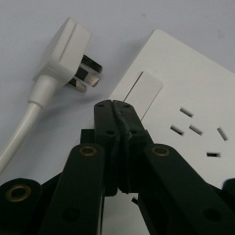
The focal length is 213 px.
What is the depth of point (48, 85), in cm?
11.6
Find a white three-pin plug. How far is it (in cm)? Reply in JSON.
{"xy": [70, 52], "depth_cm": 11.4}
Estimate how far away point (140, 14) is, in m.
0.167
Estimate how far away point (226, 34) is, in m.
0.170
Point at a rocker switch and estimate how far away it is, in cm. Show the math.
Pixel: (145, 90)
Edges: (132, 88), (152, 100)
Apparent span = √((152 − 132)² + (100 − 88)²) = 23 px
True span ≈ 1.3 cm
Distance = focal length × true span / apparent span = 213 × 1.3 / 23 = 12.0 cm
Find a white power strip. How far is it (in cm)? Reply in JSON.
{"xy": [202, 93], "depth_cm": 12.4}
